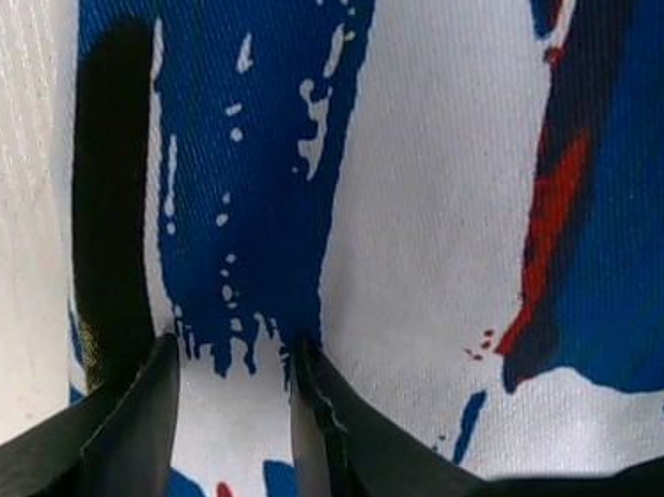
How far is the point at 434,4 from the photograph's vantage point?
4.05 inches

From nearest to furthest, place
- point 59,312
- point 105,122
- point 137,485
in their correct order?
1. point 137,485
2. point 105,122
3. point 59,312

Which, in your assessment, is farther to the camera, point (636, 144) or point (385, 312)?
point (385, 312)

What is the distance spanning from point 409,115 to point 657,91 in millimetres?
35

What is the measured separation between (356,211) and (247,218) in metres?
0.020

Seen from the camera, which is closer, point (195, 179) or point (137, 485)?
point (137, 485)

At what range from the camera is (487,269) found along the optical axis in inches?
4.83

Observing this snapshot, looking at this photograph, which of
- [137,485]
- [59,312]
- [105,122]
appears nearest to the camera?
[137,485]

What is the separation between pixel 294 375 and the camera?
0.140 meters

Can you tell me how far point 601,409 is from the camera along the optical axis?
13.3cm

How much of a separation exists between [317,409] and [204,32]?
0.061 meters

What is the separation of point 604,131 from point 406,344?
52 mm

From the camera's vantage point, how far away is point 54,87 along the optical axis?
0.128 metres

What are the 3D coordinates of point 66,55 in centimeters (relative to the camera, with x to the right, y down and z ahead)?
(-4.8, -3.5, 12.3)

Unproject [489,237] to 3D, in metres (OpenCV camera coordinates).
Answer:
(0.026, -0.002, 0.120)

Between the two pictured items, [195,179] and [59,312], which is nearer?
[195,179]

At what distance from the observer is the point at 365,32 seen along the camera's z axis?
107 mm

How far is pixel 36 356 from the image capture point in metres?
0.166

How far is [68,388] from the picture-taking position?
0.554 ft

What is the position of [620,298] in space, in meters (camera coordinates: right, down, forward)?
(0.048, 0.008, 0.121)

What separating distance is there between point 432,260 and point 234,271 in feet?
0.124

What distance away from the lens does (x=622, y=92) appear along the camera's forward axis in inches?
4.08

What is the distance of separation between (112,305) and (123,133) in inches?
1.58
